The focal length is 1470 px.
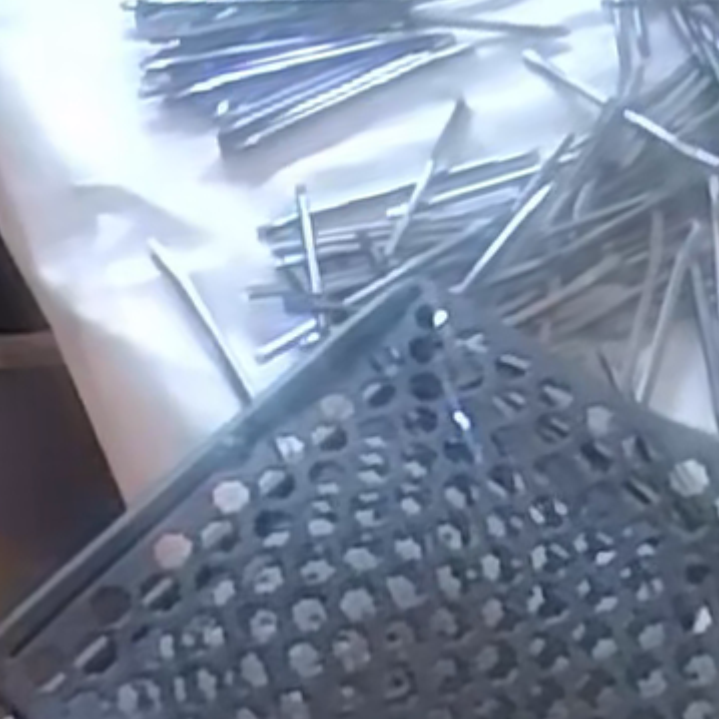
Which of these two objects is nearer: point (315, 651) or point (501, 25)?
point (315, 651)

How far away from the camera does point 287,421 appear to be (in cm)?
34.1

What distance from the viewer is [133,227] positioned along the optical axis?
1.641 ft

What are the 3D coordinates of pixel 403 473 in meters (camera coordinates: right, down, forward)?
(0.010, 0.025, 0.332)

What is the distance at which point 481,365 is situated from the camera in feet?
1.16

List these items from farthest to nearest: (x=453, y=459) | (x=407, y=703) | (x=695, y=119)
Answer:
1. (x=695, y=119)
2. (x=453, y=459)
3. (x=407, y=703)

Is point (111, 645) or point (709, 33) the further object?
point (709, 33)

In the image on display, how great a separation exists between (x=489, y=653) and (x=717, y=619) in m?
0.05

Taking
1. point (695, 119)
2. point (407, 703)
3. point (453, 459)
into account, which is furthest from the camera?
point (695, 119)

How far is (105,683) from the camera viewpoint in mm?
297

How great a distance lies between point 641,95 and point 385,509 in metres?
0.27

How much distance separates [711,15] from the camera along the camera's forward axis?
0.56 meters

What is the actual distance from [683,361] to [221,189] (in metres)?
0.17

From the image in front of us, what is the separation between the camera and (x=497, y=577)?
315 millimetres

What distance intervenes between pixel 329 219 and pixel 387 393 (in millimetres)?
167

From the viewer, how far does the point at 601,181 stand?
1.647 feet

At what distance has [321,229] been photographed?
502mm

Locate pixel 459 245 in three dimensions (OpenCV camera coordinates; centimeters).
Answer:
(3.3, -3.8, 48.6)

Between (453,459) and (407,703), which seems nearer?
(407,703)

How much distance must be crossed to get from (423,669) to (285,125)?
0.28 meters

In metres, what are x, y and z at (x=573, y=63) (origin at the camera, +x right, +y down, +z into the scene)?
(0.082, -0.114, 0.558)

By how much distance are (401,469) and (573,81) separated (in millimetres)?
262

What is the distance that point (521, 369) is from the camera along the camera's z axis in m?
0.35
